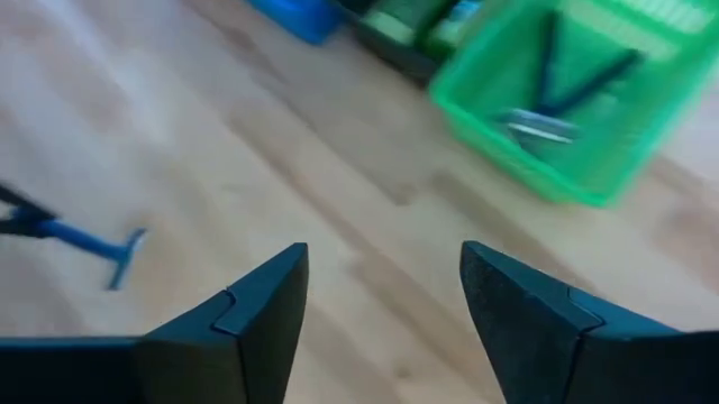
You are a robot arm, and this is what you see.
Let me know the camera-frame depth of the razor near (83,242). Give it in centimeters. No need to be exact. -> 27 cm
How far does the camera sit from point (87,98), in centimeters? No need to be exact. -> 32 cm
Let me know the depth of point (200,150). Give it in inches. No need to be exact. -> 12 in
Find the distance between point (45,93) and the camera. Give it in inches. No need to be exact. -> 13 in
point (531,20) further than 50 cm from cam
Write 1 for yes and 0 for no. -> 0
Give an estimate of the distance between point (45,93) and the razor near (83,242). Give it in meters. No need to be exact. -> 0.16 m
